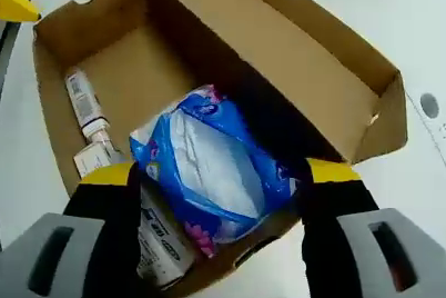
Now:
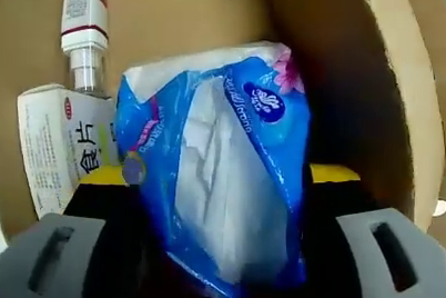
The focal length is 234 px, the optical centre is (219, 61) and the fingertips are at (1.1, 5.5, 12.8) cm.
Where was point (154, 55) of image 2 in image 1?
[141, 122]
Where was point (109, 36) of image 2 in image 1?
[109, 123]
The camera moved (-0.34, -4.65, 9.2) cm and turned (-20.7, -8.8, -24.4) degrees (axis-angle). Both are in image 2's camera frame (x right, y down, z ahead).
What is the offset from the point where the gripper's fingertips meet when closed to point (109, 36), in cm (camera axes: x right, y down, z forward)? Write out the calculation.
In image 1: (109, 123)
Lens distortion: too large to triangulate
Estimated depth ≈ 15.3 cm
Right of the camera ≈ -7.9 cm
Down from the camera ≈ -1.8 cm
Offset = (right, down, depth) - fingertips = (-7.9, -1.8, 15.3) - (1.1, 5.5, 12.8) = (-9.0, -7.3, 2.5) cm
Between the fingers? no
